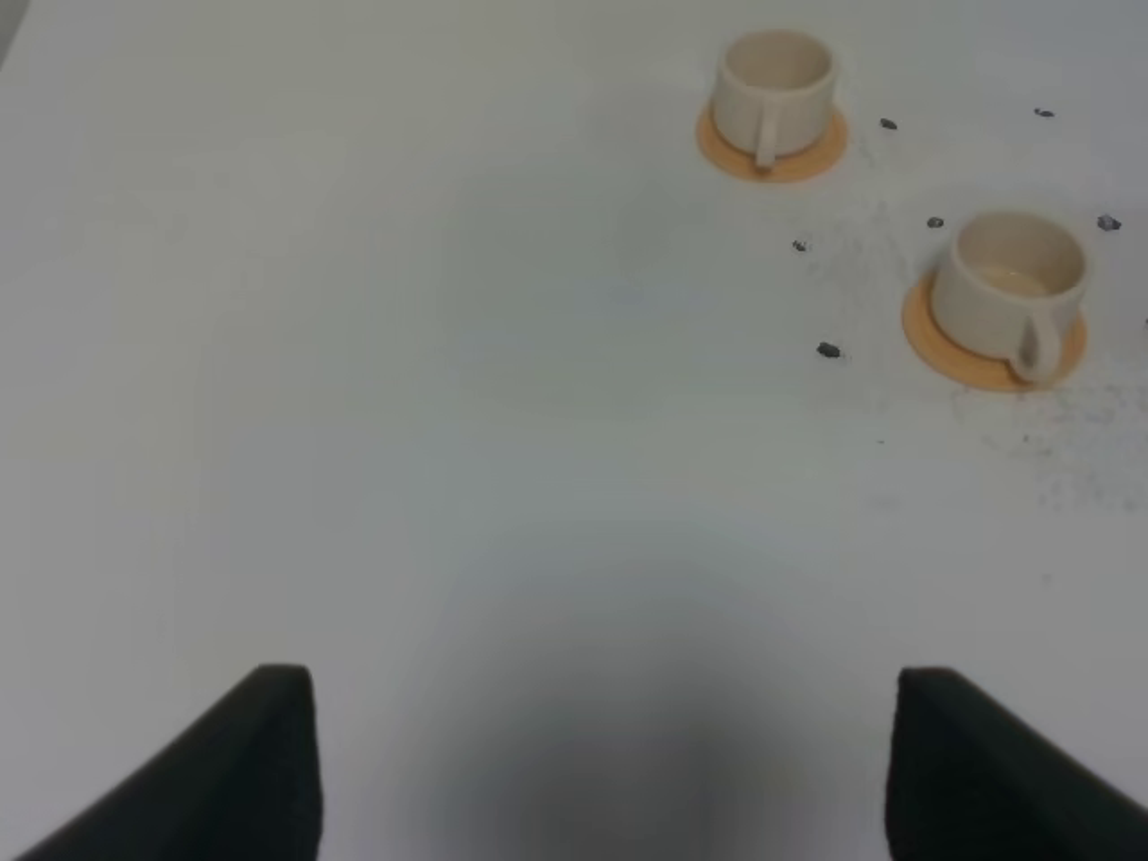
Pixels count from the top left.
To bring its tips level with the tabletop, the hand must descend 22.6 centimeters.
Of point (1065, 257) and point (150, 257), point (1065, 257) is higher.
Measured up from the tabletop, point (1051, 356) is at 2.1 centimeters.
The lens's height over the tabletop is 34.4 centimeters.
